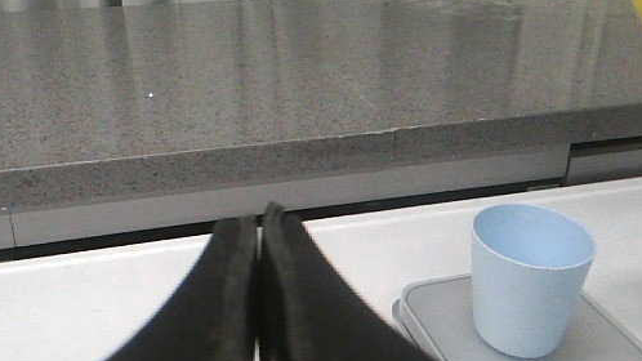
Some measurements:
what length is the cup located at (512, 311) 10.1 centimeters
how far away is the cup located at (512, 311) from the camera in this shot 41.9 centimeters
